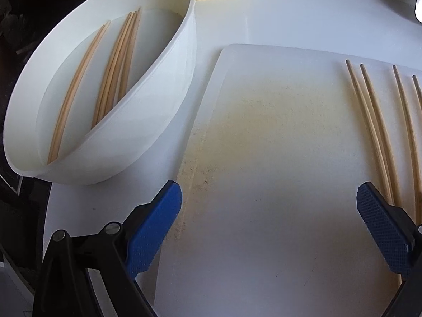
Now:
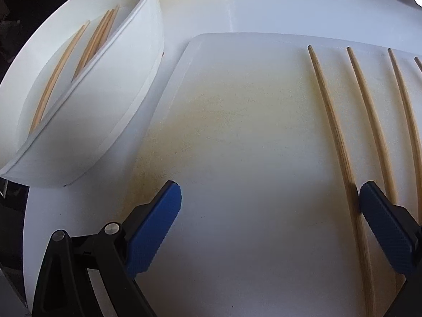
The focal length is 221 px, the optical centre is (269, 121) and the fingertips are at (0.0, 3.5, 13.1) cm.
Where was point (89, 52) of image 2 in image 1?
[118, 52]
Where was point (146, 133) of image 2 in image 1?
[191, 133]
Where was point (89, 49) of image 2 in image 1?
[118, 48]
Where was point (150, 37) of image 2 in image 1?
[192, 46]
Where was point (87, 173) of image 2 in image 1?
[125, 170]
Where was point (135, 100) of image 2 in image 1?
[177, 102]
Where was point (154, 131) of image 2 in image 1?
[201, 131]
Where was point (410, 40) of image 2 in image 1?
[410, 54]
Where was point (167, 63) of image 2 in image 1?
[200, 68]
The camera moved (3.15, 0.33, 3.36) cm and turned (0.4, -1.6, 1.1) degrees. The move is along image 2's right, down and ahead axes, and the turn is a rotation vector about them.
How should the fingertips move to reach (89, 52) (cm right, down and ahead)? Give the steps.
In image 1: (118, 52)
Lens distortion: too large to triangulate
Depth by eye ≈ 18.3 cm
Right of the camera ≈ -21.0 cm
Down from the camera ≈ -8.0 cm
Offset = (right, down, depth) - fingertips = (-21.0, -8.0, 18.3) - (0.0, 3.5, 13.1) = (-21.0, -11.5, 5.2) cm
Between the fingers? no
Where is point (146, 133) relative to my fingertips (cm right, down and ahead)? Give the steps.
In image 1: (191, 133)
Lens distortion: too large to triangulate
Depth by eye ≈ 14.6 cm
Right of the camera ≈ -9.2 cm
Down from the camera ≈ 0.9 cm
Offset = (right, down, depth) - fingertips = (-9.2, 0.9, 14.6) - (0.0, 3.5, 13.1) = (-9.2, -2.6, 1.5) cm
Between the fingers? no
